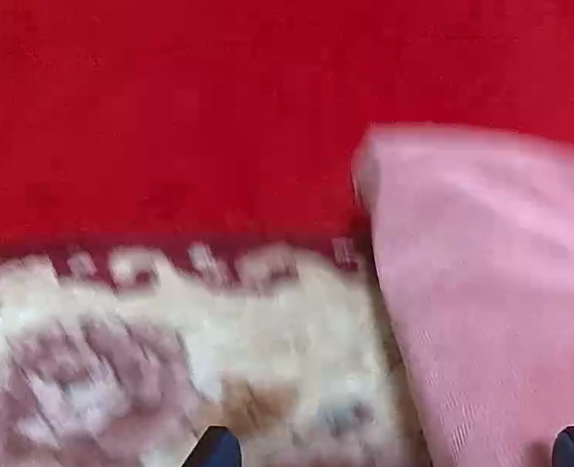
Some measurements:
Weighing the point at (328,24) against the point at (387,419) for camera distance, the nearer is the point at (387,419).
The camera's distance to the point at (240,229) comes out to 41.7 centimeters.
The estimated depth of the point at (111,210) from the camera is 42.5 centimeters.
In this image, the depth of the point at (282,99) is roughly 43.0 centimeters.
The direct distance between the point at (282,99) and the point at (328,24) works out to 9.1 centimeters.
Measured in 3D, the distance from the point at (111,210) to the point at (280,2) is 25.6 centimeters.
